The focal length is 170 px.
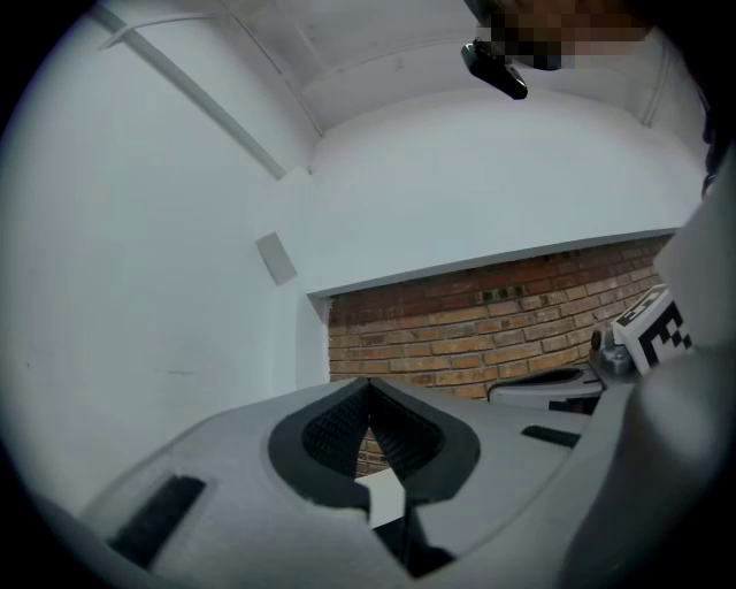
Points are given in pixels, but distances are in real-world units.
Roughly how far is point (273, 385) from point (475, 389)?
0.81m

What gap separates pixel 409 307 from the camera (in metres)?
0.73

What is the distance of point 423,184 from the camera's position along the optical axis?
712 mm

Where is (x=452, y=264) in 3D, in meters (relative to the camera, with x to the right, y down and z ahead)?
(0.301, -0.098, 0.579)

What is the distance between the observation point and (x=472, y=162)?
2.135ft

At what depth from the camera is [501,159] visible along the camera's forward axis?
1.944ft

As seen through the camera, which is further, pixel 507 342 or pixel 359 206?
pixel 359 206

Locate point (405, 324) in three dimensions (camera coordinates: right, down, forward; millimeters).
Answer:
(158, 143, 720)

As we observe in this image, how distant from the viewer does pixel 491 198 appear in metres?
0.57

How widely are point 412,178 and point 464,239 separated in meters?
0.43

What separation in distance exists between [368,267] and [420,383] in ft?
1.67

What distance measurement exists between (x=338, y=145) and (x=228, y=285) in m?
1.35

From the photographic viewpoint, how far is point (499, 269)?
62.2 cm

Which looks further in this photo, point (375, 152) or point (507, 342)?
point (375, 152)

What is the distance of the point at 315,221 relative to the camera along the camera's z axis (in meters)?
0.91

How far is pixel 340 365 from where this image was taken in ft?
2.55

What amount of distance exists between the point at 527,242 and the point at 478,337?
396mm

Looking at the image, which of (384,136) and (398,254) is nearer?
(398,254)

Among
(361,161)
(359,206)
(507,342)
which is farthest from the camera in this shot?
(361,161)

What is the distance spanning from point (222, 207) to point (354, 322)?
0.79m

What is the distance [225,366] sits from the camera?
48.9cm

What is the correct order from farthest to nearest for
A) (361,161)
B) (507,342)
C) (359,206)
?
(361,161)
(359,206)
(507,342)

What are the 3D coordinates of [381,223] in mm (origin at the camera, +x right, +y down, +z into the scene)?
(57, -300, 733)
